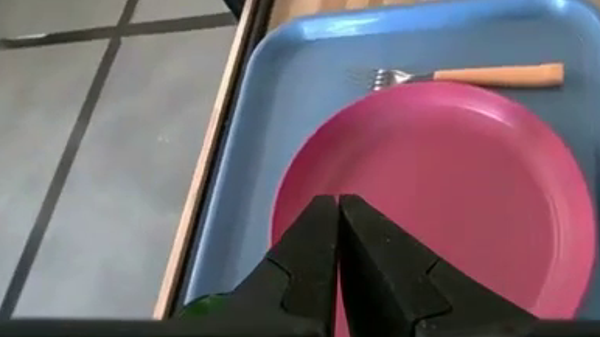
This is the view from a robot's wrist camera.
> What's the range from the camera to the spot at pixel (42, 10)? I need it in cm.
The picture puts the spot at pixel (42, 10) at a depth of 255.9 centimeters.
> How much greater is the camera distance to the spot at pixel (223, 283) than to the spot at pixel (533, 166)? I need it in cm.
The spot at pixel (223, 283) sits deeper in the scene than the spot at pixel (533, 166), by 7.6 centimeters.
> Checking: how far is the spot at pixel (27, 246) from my camera right now? I need it in cm.
The spot at pixel (27, 246) appears at a camera distance of 182.6 centimeters.
> Give an estimate of the distance between the spot at pixel (533, 166) and the spot at pixel (42, 10). I need it in cm.
The distance of the spot at pixel (533, 166) from the spot at pixel (42, 10) is about 277.5 centimeters.
> I need to know if the spot at pixel (468, 168) is closer than 100 centimeters to the camera. Answer yes or no.
yes
> How far is the spot at pixel (561, 159) away from the spot at pixel (223, 283)? I need it in cm.
A straight line from the spot at pixel (561, 159) to the spot at pixel (223, 283) would be 31.0 centimeters long.
